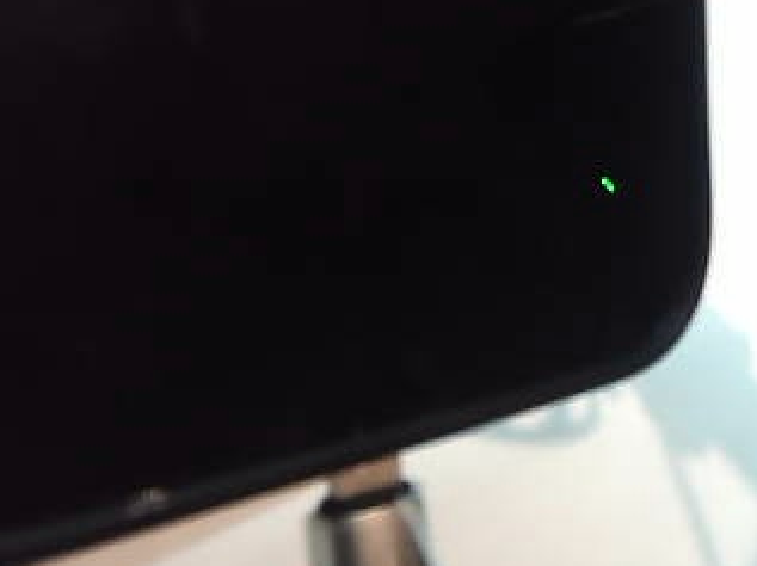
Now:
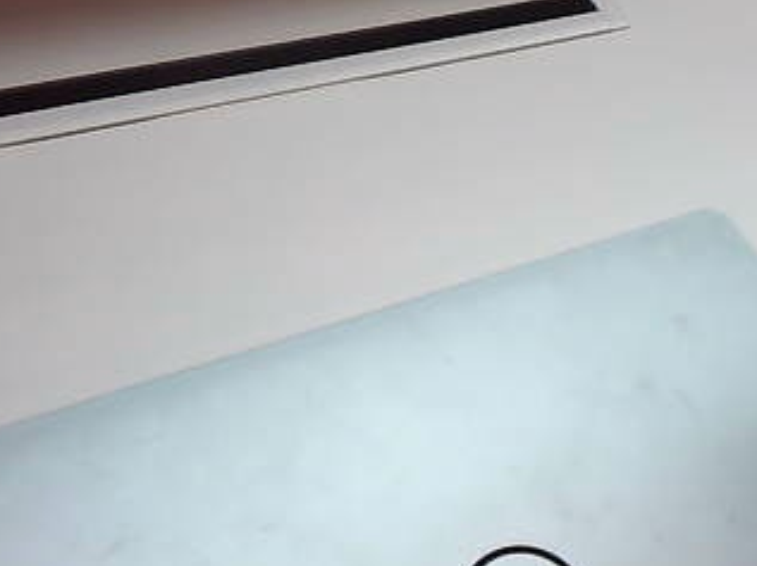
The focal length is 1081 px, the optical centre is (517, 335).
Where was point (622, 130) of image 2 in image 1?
out of view
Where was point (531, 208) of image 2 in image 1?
out of view
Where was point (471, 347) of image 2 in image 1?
out of view
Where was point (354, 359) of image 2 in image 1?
out of view
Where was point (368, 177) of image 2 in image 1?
out of view
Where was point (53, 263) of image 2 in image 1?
out of view
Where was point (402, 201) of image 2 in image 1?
out of view
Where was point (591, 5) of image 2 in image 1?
out of view
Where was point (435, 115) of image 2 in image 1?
out of view
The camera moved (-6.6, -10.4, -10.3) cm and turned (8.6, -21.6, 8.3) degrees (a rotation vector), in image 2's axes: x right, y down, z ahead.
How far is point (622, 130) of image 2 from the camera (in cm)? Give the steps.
Same point in image 1: out of view, so can't triangulate
Depth by eye: about 48.3 cm
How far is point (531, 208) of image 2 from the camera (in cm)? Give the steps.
Same point in image 1: out of view, so can't triangulate
Depth by eye: about 44.2 cm
